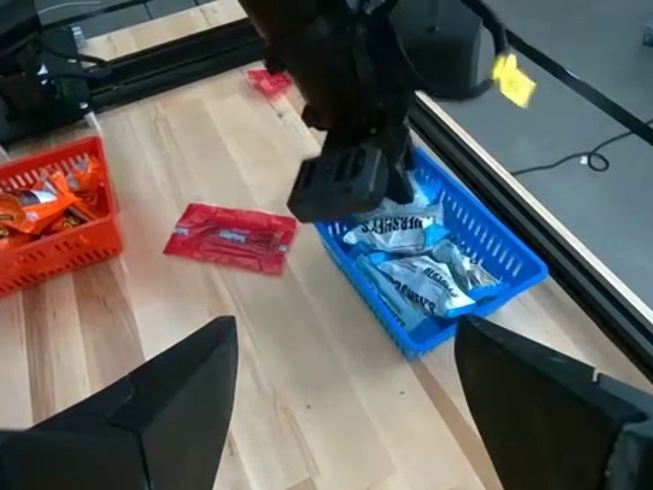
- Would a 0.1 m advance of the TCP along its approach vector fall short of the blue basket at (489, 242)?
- Yes
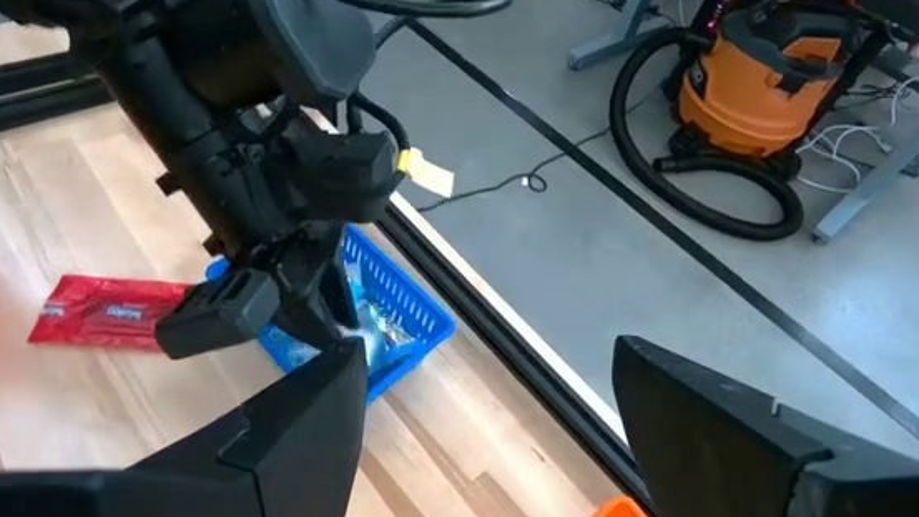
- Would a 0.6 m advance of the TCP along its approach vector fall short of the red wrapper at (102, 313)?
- No
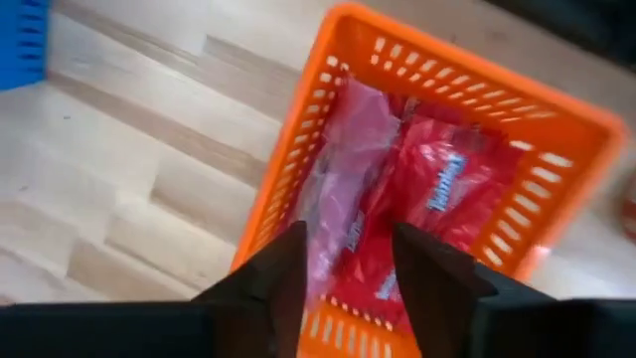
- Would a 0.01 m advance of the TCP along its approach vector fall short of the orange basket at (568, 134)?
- Yes
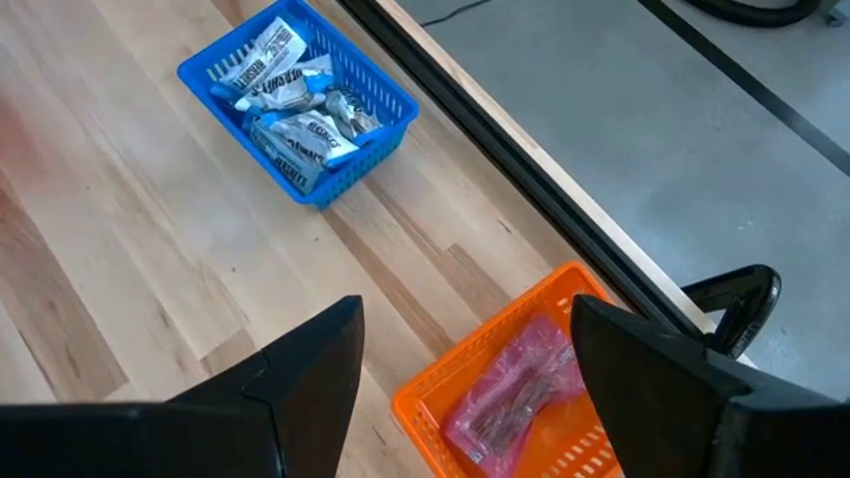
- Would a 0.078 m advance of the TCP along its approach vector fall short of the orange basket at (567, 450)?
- Yes
